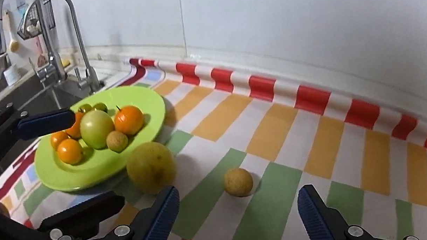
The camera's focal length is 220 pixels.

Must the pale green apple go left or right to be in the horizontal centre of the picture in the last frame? Right
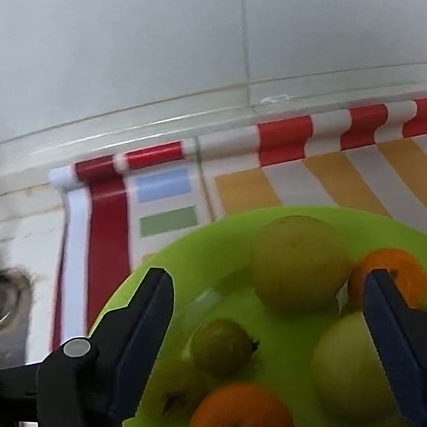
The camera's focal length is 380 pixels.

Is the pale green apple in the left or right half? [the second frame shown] Right
